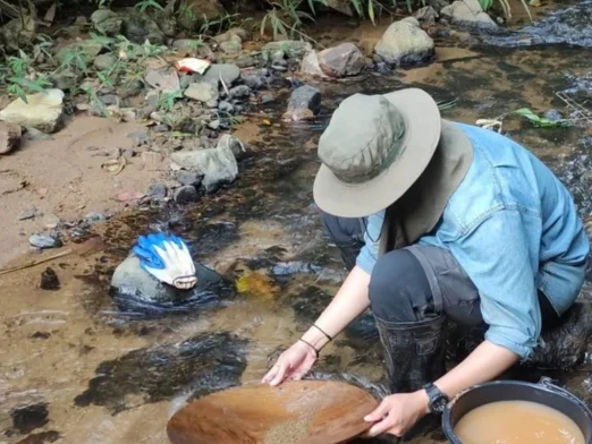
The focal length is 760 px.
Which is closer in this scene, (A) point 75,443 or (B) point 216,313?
(A) point 75,443

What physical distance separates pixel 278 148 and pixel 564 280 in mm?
2229

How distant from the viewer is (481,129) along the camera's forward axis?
190 cm

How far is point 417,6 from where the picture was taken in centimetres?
614

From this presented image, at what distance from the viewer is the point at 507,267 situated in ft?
5.45

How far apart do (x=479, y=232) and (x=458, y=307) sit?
32cm

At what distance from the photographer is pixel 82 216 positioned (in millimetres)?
3311

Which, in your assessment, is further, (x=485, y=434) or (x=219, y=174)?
(x=219, y=174)

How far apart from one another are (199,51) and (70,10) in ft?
3.02

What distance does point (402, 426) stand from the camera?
5.67ft

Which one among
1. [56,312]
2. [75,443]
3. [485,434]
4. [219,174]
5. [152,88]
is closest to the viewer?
[485,434]

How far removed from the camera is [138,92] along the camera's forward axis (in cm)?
434

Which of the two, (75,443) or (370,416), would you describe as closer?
(370,416)

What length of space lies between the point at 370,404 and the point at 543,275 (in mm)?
564

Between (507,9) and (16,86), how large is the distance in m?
3.99

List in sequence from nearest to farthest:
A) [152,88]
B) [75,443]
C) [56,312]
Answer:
[75,443] < [56,312] < [152,88]

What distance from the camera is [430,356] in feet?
6.82

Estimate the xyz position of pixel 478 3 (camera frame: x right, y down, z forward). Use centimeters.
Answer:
(145, -174, 608)

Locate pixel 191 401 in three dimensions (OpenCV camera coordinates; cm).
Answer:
(-32, 54, 230)

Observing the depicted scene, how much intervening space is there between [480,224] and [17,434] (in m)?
1.43

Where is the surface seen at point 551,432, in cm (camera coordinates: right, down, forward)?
(55, 45, 164)

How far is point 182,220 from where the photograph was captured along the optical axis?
337 cm

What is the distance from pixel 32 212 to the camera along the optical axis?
3.28 m
